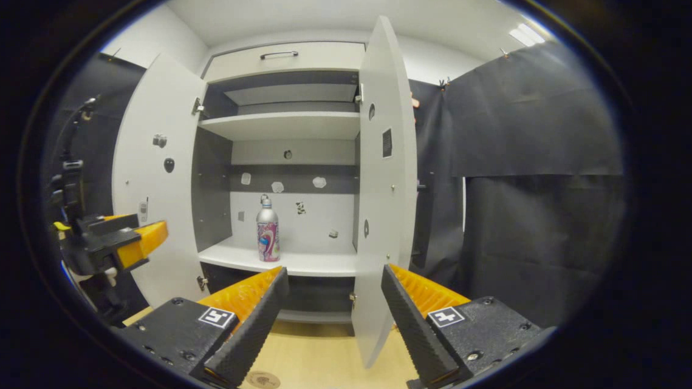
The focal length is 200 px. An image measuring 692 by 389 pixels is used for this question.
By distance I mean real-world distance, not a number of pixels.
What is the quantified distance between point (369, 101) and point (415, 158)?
0.762 ft

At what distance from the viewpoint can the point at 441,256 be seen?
0.992m

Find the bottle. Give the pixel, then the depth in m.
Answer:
(267,236), 0.473 m

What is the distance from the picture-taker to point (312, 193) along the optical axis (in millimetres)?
668

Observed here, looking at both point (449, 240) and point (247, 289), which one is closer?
point (247, 289)

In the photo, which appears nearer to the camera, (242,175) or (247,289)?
(247,289)

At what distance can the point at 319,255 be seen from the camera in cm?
55.9

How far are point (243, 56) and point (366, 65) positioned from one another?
1.234 ft

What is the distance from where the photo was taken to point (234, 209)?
0.640 m

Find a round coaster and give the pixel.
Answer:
(263, 380)

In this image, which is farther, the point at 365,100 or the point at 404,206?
the point at 365,100

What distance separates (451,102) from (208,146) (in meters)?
1.227

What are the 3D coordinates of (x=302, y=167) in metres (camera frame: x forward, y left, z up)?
(0.659, 0.152, 0.109)

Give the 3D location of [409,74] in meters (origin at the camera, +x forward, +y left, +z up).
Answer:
(0.945, -0.416, 0.840)

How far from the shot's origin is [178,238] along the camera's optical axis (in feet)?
1.091

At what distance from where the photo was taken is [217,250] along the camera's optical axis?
1.556 ft

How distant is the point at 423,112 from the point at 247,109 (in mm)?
912

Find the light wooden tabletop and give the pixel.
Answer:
[319, 358]

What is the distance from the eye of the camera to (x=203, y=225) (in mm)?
457

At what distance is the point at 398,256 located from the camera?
0.202 meters
